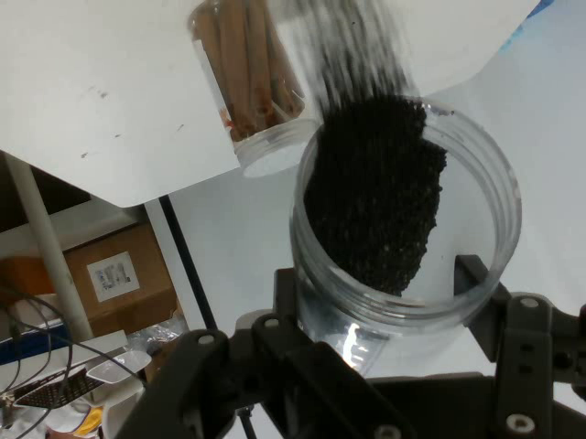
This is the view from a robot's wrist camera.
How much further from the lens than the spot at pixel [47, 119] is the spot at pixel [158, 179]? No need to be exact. ~0.29m
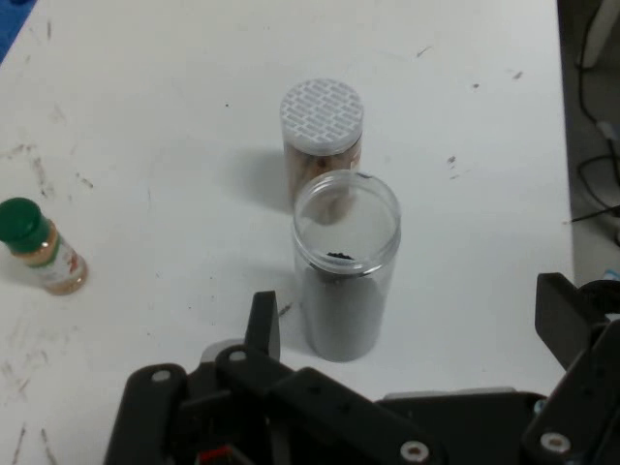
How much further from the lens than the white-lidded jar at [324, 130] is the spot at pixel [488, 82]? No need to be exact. ~0.17m
